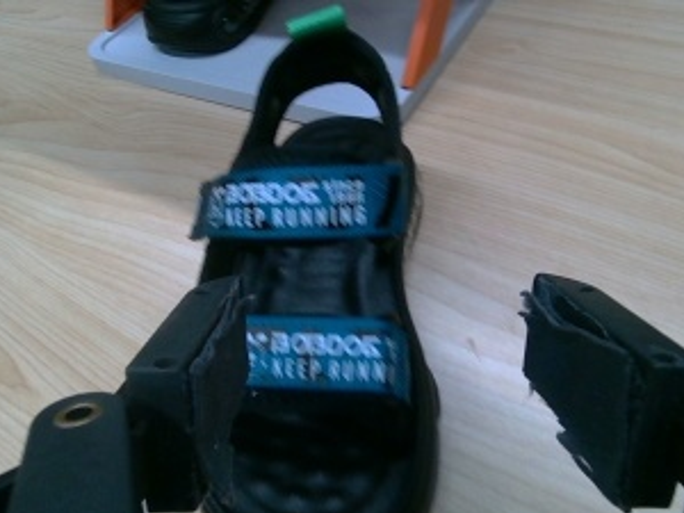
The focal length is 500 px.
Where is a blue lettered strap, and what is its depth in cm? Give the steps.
Pixel: (318, 201)
Endpoints: (300, 167), (300, 238)
Size in pixels = 238 - 167 = 71 px
True size: about 1.9 cm
Distance = focal length * true size / size in pixels = 500 * 1.9 / 71 = 13.4 cm
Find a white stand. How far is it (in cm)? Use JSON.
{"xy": [217, 78], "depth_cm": 30.6}
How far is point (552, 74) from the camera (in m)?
0.285
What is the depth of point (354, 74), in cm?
18.9
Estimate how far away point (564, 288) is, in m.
0.093
